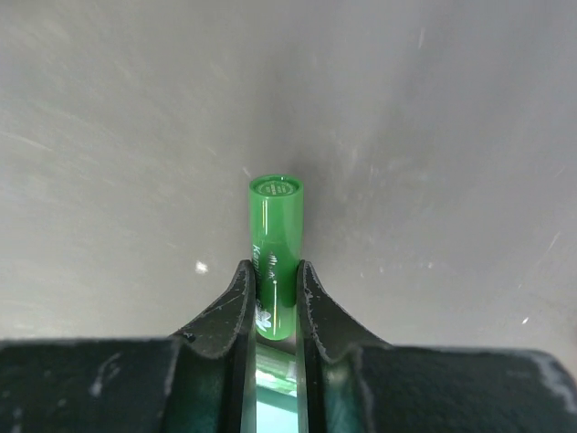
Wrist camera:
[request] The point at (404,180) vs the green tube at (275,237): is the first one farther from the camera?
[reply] Yes
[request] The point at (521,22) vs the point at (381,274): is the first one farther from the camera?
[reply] No
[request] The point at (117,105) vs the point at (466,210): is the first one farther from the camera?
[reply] No
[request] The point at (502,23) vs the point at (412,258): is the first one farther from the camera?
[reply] No
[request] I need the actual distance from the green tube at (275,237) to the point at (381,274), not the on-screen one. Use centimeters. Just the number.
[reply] 6.9
